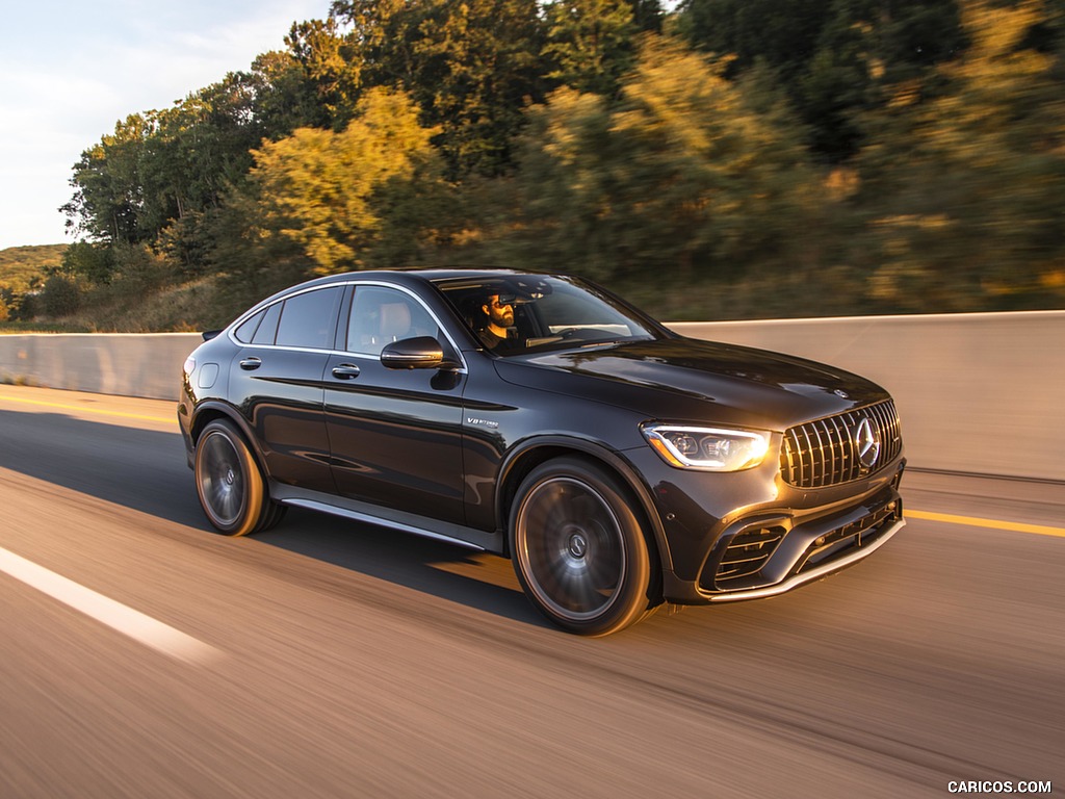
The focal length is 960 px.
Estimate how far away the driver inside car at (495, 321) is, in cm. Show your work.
Opposite edges: (497, 293), (495, 349)
True size ≈ 28.3 cm
Size in the image = sqrt((497 - 495)^2 + (349 - 293)^2) = 56 px
Depth = focal length * true size / size in the image = 960 * 28.3 / 56 = 485.1 cm
